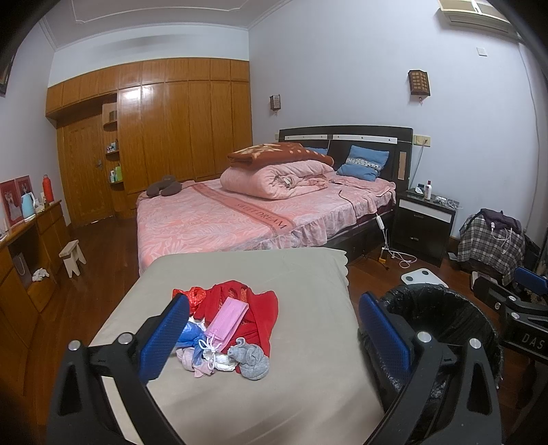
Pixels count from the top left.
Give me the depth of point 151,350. 7 centimetres
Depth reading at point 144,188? 273 centimetres
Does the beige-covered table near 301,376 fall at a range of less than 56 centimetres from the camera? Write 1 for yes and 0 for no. 1
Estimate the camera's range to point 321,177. 159 centimetres
